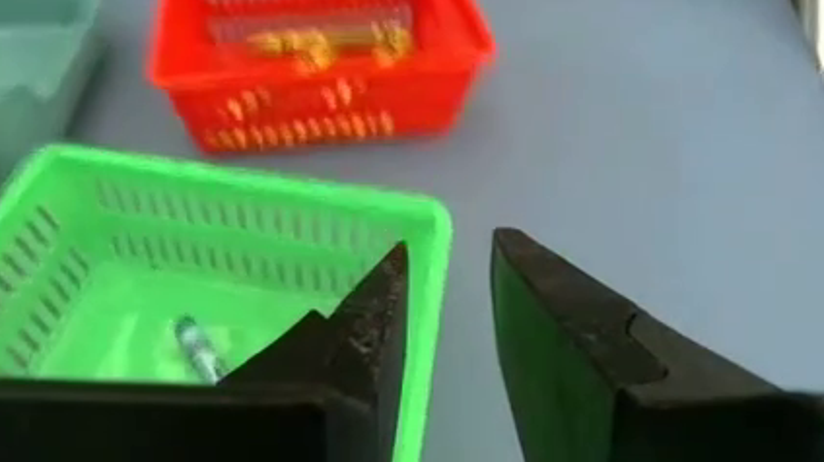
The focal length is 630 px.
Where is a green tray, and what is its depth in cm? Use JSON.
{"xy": [123, 241], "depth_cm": 25.1}
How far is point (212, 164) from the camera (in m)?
0.303
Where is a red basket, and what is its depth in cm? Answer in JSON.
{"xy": [257, 105], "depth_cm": 28.0}
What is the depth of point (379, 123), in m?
0.304
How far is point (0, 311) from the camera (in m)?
0.209
